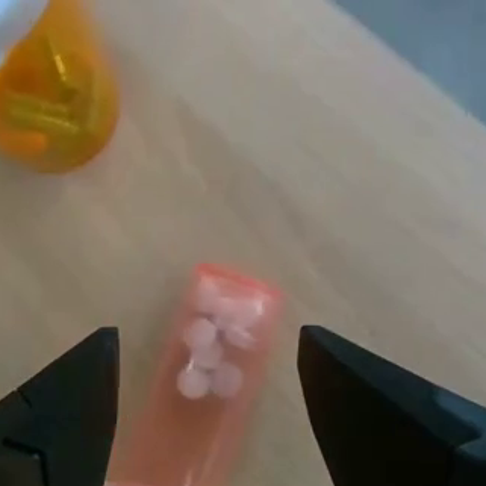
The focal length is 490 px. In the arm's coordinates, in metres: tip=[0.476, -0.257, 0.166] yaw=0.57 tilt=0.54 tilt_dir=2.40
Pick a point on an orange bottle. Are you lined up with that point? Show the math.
Orange bottle: at (185, 397)
Going straight down, the gripper lands at: (225, 351)
Offset right in the image ≈ -0.011 m
Offset up in the image ≈ -0.011 m
Image right, in the arm's axes = (cos(yaw), sin(yaw)) = (cos(0.57), sin(0.57)) = (0.842, 0.540)
Image up, in the arm's axes = (-sin(yaw), cos(yaw)) = (-0.540, 0.842)
Move = offset right × image right + offset up × image up = -0.011 × (0.842, 0.540) + (-0.011) × (-0.540, 0.842) = (-0.003, -0.015) m
Target = tip + move = (0.476, -0.257) + (-0.003, -0.015) = (0.473, -0.272) m
Length of the move = √((-0.003)² + (-0.015)²) = 0.015 m
Lined up (within 0.02 m)? 0.015 < 0.02, so yes
